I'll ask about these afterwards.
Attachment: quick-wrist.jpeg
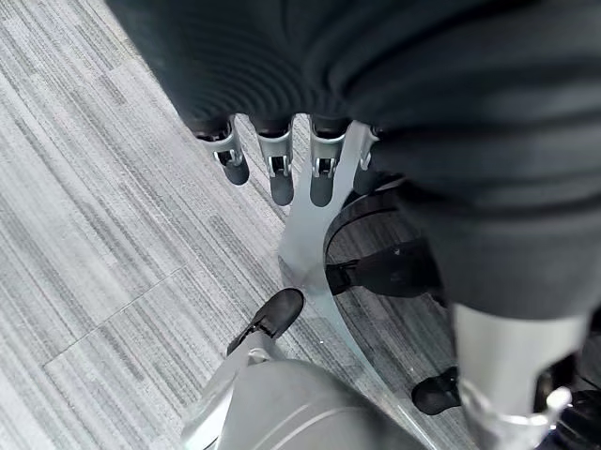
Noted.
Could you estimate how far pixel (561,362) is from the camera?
7 cm
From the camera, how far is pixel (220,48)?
6 cm
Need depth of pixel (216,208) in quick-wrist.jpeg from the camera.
62 cm
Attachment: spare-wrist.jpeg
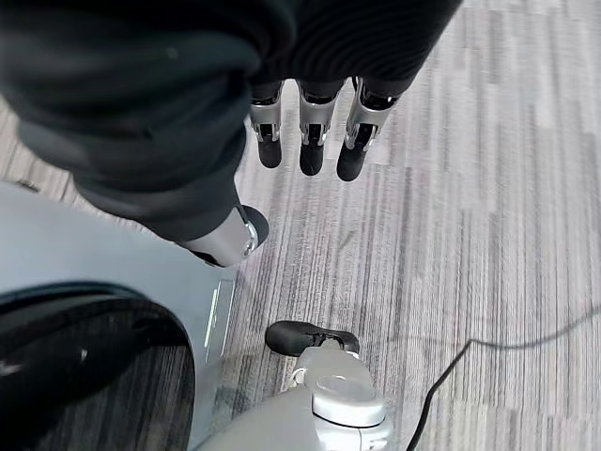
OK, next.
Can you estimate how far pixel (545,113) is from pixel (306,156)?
86 cm
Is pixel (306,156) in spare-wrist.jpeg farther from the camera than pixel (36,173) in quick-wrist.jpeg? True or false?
false
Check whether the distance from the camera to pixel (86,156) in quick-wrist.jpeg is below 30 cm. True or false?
false
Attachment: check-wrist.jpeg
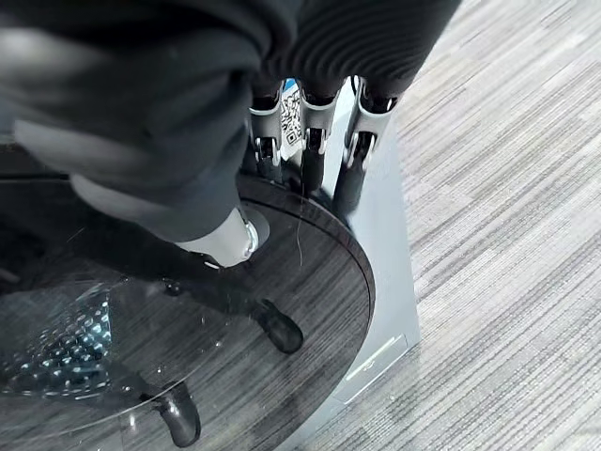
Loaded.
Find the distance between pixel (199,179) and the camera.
6 cm
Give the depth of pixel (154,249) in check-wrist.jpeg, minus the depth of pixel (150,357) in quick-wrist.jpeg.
-43 cm
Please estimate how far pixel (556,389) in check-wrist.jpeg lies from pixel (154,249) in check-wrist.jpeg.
63 cm
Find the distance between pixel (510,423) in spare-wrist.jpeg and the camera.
60 cm
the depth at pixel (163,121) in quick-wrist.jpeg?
64 cm
